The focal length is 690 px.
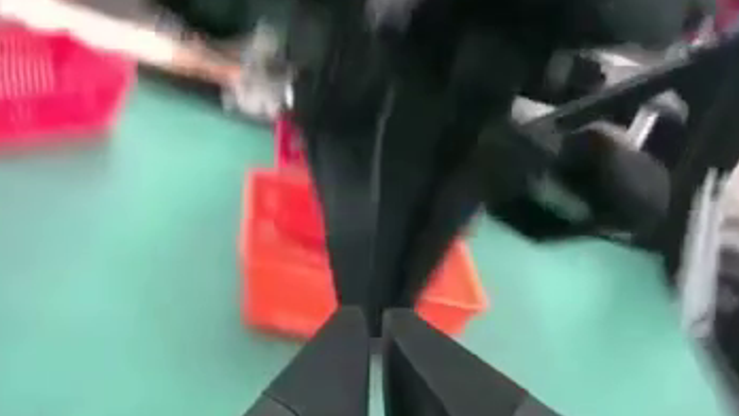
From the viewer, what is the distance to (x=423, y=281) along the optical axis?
213 millimetres

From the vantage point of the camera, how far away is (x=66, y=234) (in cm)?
43.8

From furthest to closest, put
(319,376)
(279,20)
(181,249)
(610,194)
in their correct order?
(181,249) > (610,194) > (279,20) > (319,376)

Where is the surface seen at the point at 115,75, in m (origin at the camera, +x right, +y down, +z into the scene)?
(-0.212, -0.111, 0.560)

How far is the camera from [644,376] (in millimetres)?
507

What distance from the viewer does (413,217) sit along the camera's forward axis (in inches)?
8.31

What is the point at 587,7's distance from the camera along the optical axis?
173mm

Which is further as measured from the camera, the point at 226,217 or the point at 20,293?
the point at 226,217

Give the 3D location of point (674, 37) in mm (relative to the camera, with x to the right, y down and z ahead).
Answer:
(78, -44, 183)

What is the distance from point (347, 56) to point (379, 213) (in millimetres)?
48

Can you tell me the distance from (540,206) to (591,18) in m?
0.102

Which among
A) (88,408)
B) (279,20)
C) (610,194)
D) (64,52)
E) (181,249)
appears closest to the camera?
(279,20)

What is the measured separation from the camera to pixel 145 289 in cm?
41.9

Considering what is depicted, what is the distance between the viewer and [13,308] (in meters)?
0.370

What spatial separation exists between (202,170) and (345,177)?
372mm

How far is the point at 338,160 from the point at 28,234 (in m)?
0.298

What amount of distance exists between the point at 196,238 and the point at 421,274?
0.996 feet

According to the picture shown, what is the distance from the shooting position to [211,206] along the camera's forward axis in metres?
0.519

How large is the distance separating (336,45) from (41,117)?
1.300ft

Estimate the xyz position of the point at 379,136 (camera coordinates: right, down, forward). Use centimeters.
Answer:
(0.2, -2.1, 20.1)

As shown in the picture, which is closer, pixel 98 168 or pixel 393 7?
pixel 393 7

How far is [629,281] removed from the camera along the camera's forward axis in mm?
626

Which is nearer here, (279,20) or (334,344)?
(334,344)
